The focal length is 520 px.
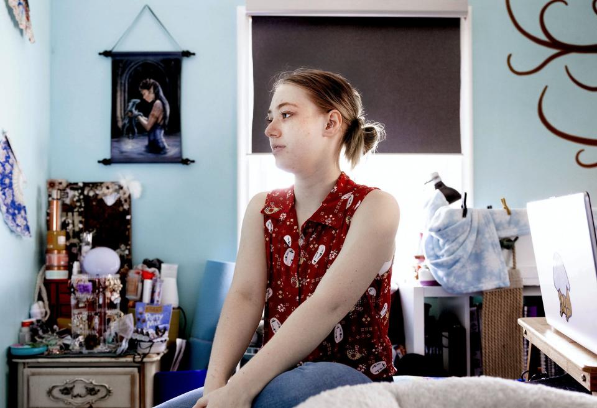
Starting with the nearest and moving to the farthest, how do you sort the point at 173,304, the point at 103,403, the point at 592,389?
1. the point at 592,389
2. the point at 103,403
3. the point at 173,304

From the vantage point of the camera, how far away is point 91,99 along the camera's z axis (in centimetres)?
277

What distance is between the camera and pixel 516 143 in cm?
280

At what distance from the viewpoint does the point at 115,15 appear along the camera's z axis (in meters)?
2.78

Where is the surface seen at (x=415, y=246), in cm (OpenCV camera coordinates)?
(61, 22, 269)

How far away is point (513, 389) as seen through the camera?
0.43 metres

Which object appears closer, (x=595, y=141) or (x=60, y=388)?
(x=60, y=388)

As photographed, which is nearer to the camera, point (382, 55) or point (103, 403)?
point (103, 403)

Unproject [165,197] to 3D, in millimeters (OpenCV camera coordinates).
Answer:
(-707, -33, 2758)

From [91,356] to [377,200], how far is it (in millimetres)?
1584

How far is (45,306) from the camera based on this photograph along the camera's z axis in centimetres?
250

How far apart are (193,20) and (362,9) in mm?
905

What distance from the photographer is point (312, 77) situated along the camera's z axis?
52.1 inches

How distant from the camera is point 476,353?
239 cm

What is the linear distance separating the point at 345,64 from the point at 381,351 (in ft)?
6.34

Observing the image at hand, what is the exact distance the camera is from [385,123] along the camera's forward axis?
275 cm

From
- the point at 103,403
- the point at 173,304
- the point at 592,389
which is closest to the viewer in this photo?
the point at 592,389

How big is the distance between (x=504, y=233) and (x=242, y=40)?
1.65m

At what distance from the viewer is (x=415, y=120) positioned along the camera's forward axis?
2.76m

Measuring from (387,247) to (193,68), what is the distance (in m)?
1.97

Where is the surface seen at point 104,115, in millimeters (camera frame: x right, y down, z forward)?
(-1036, -475, 2770)

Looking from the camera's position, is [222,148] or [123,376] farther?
[222,148]

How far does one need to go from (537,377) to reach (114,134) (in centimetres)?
225
